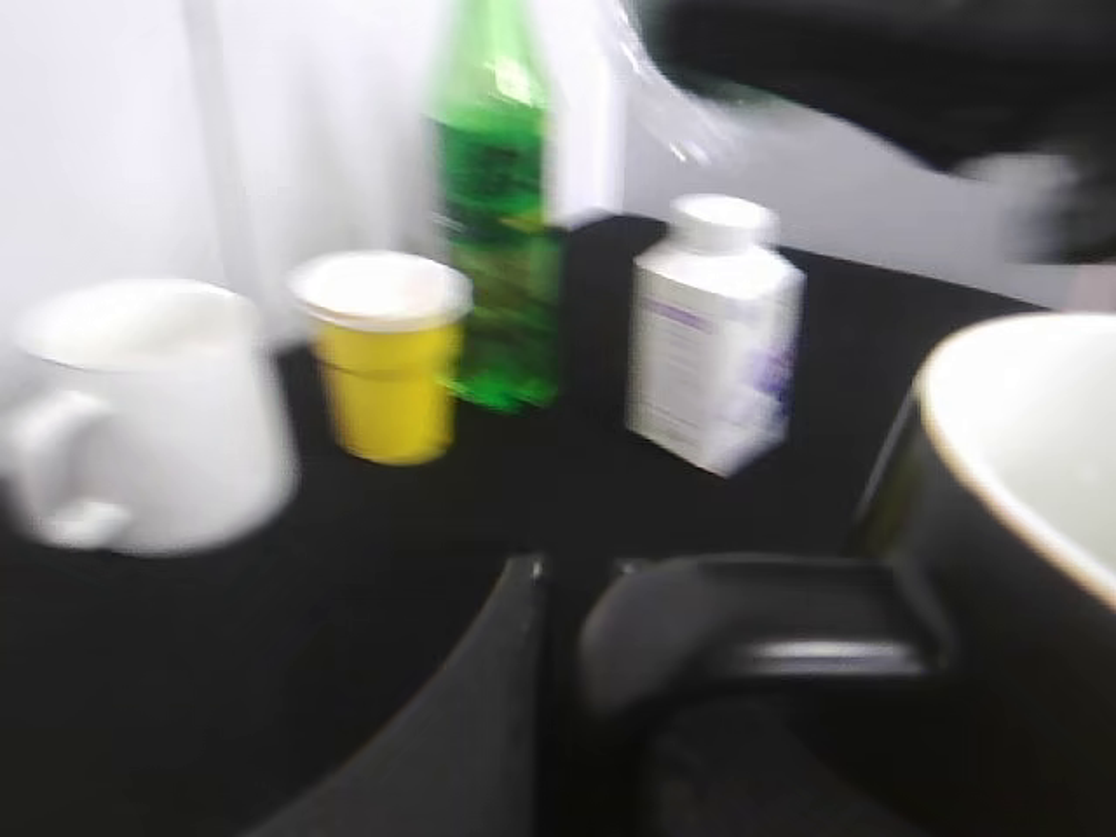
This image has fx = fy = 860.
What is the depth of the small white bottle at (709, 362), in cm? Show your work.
True size ≈ 12.6 cm
Endpoints: (698, 463), (727, 198)
Apparent size = √((727 - 698)² + (463 - 198)²) = 267 px
Distance = focal length × true size / apparent size = 860 × 12.6 / 267 = 40.6 cm
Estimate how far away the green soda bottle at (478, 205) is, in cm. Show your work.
True size ≈ 4.9 cm
Endpoints: (442, 208), (543, 202)
Apparent size = √((543 - 442)² + (208 - 202)²) = 101 px
Distance = focal length × true size / apparent size = 860 × 4.9 / 101 = 41.7 cm
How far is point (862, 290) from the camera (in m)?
0.63
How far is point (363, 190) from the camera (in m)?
0.55
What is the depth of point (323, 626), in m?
0.32
